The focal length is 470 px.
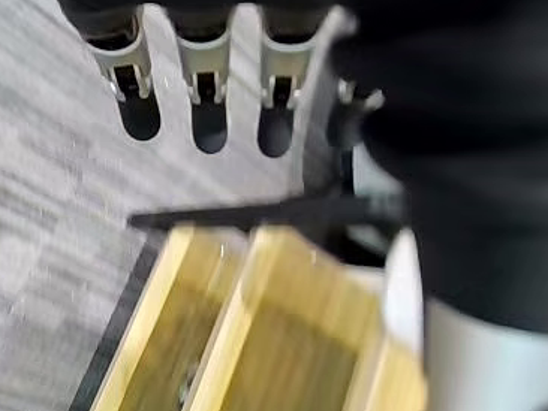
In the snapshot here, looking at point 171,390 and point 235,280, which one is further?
point 171,390

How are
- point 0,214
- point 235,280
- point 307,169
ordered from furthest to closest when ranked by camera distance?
point 307,169 > point 0,214 > point 235,280

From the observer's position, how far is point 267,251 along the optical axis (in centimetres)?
51.3

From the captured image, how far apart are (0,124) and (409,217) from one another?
26.25 inches

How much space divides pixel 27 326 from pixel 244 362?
327mm

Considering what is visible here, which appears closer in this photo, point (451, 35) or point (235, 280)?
point (451, 35)

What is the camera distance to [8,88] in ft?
2.018

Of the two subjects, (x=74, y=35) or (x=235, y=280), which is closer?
(x=235, y=280)

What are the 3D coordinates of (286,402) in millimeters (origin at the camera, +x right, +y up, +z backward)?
(15, -223, -519)

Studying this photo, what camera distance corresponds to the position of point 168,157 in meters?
0.759

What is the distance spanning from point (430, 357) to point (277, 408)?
19.31 inches

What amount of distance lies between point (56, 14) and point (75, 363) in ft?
1.599

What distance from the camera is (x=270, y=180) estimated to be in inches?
35.33

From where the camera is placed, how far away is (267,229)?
0.503m

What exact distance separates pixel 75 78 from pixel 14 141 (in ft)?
0.404

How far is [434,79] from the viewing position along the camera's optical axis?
0.051 metres

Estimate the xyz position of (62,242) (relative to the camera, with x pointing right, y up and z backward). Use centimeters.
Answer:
(-29.3, -5.3, -65.2)

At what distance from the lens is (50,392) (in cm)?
63.7

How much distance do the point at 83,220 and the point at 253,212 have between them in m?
0.304

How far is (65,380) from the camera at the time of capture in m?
0.651

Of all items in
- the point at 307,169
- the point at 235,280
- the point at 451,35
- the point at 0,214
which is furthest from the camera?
the point at 307,169

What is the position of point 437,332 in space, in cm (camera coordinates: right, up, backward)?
(2.2, -1.7, -6.2)

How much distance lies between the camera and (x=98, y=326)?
0.682 meters
